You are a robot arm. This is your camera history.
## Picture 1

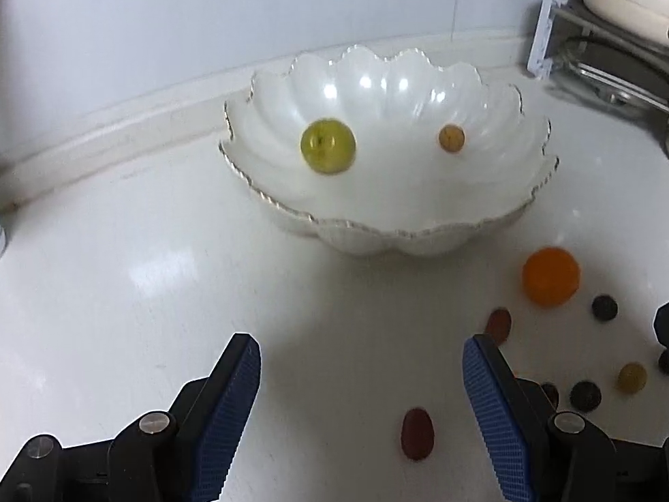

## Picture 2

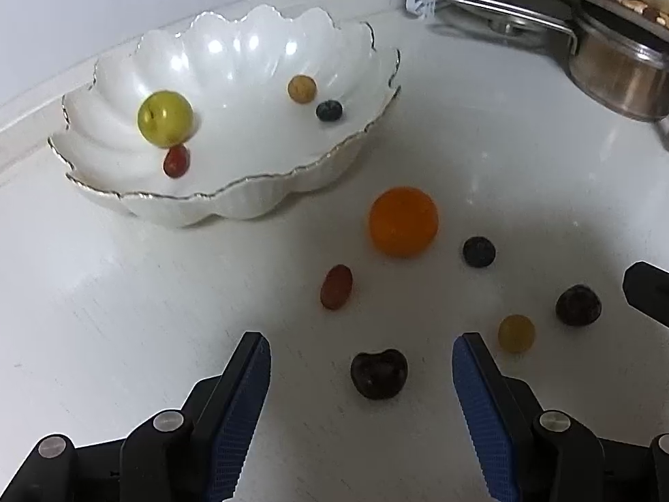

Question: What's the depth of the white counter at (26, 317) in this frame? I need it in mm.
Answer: 230 millimeters

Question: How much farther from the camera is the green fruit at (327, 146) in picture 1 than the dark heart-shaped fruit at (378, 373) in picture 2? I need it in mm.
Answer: 146 millimeters

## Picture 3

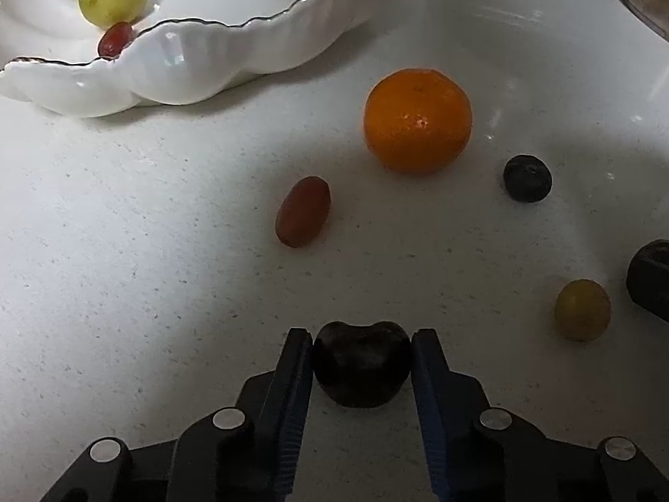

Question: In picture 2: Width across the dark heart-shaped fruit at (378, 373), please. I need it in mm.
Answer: 29 millimeters

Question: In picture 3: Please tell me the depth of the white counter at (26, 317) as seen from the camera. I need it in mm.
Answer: 130 millimeters

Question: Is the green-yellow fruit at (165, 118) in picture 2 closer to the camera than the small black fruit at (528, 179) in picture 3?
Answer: no

